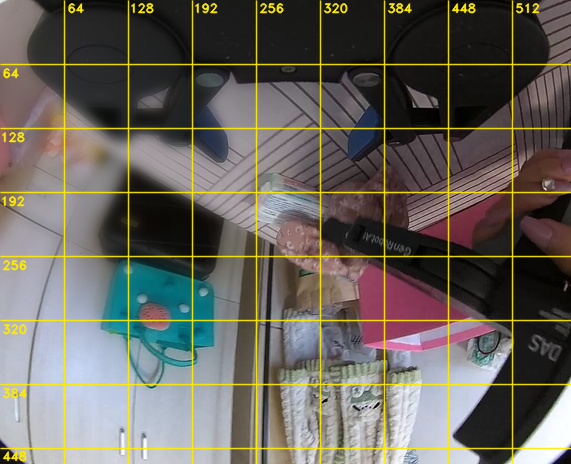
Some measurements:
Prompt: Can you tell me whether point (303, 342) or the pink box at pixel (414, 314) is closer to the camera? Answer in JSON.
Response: {"result": "pink box at pixel (414, 314)"}

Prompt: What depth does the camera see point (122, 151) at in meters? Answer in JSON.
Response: {"result_m": 0.190}

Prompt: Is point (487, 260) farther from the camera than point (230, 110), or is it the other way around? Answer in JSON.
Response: {"result": "point (230, 110)"}

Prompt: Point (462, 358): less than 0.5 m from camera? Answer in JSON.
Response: {"result": false}

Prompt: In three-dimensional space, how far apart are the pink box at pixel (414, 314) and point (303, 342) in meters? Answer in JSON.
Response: {"result_m": 1.002}

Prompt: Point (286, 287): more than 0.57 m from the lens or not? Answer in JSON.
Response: {"result": true}

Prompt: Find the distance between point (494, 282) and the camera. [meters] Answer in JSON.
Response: {"result_m": 0.075}

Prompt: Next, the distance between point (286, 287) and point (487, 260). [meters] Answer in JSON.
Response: {"result_m": 1.293}

